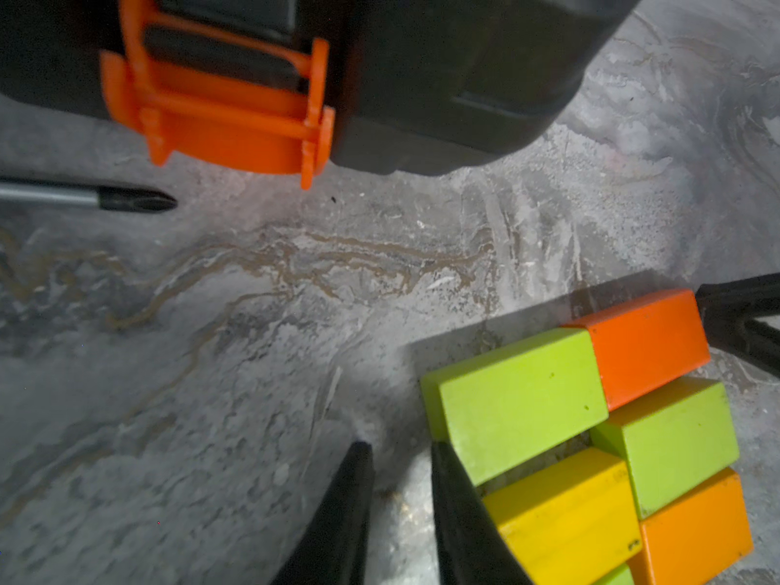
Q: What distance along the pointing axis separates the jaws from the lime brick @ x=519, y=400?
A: That'd be 0.4 in.
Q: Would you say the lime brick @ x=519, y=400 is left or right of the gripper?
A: Should be right.
